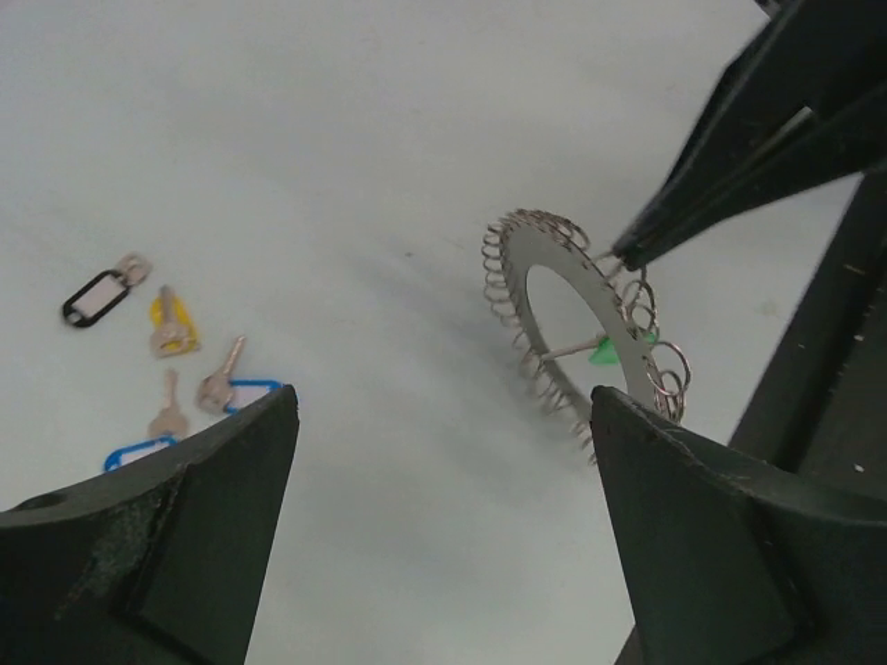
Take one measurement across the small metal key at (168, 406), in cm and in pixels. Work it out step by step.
Real size ≈ 4.5 cm
Opposite edges: (168, 369), (168, 435)
Size in the image = 435 − 369 = 66 px
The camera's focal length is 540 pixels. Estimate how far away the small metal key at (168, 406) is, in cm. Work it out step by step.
Depth = focal length × real size ÷ size in the image = 540 × 4.5 ÷ 66 = 36.8 cm
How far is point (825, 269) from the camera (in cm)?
40.1
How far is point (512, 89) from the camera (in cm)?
45.3
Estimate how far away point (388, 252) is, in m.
0.394
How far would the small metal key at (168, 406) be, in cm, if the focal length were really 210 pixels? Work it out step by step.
Depth = focal length × real size ÷ size in the image = 210 × 4.5 ÷ 66 = 14.3 cm
